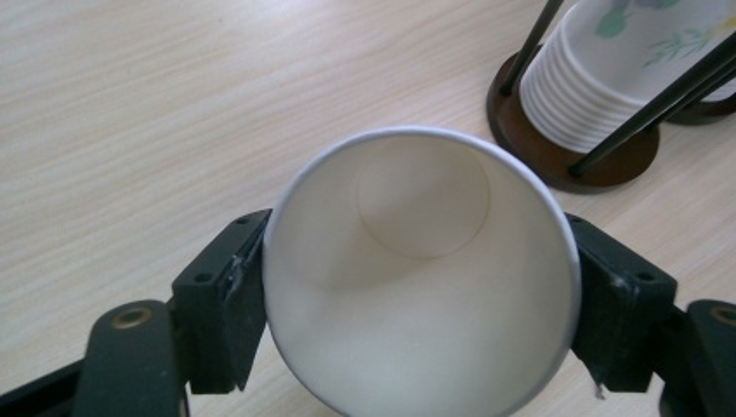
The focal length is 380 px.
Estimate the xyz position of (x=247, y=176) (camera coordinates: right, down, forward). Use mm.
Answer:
(-68, -18, 210)

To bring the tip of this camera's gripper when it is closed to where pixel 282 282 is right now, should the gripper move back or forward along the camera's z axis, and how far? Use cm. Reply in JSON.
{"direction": "back", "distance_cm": 2.5}

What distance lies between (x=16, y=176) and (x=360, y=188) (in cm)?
19.8

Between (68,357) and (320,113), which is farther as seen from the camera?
(320,113)

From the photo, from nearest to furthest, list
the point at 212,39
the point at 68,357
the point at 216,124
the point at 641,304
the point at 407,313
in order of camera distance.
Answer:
the point at 641,304 → the point at 407,313 → the point at 68,357 → the point at 216,124 → the point at 212,39

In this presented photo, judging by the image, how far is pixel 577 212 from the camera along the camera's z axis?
21.9 centimetres

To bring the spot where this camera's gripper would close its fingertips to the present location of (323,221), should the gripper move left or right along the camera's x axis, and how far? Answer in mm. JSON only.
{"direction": "left", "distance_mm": 22}

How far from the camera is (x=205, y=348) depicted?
0.227 feet

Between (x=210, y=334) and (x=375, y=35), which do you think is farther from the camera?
(x=375, y=35)

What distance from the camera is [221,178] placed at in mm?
209

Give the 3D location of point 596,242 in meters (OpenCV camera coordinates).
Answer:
(0.048, 0.007, 0.080)

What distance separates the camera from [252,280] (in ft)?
0.263

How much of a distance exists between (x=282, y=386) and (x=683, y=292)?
0.220m

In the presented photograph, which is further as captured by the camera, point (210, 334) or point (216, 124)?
point (216, 124)

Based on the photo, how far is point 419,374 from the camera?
0.090m

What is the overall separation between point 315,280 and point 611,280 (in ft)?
0.216

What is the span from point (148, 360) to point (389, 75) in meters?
0.223

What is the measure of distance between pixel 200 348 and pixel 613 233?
22.8cm

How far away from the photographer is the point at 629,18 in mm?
157

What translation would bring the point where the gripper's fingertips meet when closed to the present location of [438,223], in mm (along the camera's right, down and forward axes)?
(15, -2, 17)

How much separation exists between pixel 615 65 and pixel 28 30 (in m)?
0.332

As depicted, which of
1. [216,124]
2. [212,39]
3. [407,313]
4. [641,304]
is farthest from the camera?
[212,39]

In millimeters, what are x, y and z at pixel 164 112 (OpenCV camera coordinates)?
(-120, -57, 220)

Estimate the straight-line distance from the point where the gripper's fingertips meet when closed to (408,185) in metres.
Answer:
0.018

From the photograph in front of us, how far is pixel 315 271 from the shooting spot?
0.325ft

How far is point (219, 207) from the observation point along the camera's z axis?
202 mm

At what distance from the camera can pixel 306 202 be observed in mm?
90
